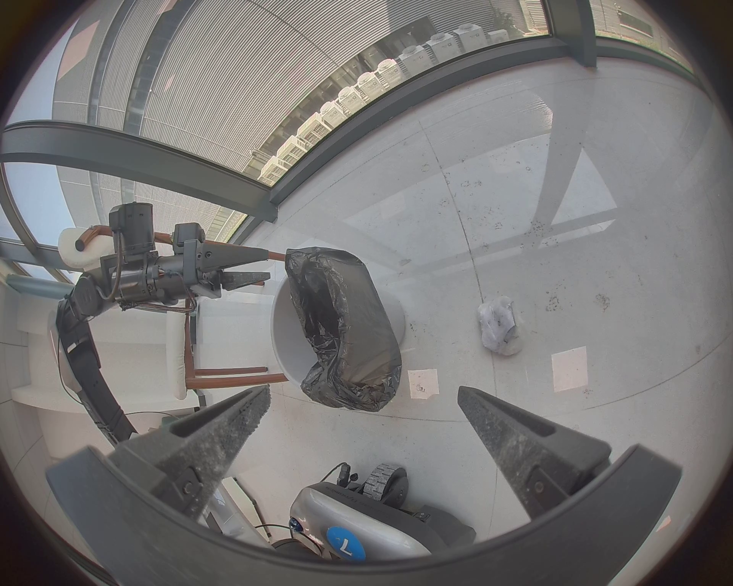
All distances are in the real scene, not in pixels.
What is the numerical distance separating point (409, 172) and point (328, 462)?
3.322ft

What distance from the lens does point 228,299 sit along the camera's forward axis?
1.31m

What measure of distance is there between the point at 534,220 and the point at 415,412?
20.40 inches

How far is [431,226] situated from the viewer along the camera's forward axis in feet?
1.52

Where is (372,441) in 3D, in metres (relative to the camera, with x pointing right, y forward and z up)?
(0.020, 0.498, -0.427)

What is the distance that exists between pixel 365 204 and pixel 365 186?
2.85 inches

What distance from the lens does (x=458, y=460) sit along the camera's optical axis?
0.36 meters

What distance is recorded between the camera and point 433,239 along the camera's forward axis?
459 mm

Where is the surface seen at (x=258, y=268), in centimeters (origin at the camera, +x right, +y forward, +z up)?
(-60.2, 102.2, 15.4)

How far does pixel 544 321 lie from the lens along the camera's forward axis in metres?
0.30

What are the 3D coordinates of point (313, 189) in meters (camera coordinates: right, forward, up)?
(-0.228, 0.777, 0.456)

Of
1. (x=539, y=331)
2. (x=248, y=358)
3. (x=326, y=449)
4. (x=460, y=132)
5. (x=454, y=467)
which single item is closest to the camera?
(x=539, y=331)

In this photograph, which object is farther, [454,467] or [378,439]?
[378,439]

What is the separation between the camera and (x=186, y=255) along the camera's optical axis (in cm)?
17.1

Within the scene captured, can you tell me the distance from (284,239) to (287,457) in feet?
3.42

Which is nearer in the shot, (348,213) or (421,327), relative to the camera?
(421,327)

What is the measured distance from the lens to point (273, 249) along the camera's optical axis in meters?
0.92

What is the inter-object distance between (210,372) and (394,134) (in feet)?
3.70

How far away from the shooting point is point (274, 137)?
2.153 feet

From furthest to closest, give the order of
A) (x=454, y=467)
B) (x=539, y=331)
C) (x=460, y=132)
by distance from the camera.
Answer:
(x=460, y=132)
(x=454, y=467)
(x=539, y=331)

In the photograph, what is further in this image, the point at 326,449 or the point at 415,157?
the point at 326,449

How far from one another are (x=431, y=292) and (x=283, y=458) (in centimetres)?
103.8

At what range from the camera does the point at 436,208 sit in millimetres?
459
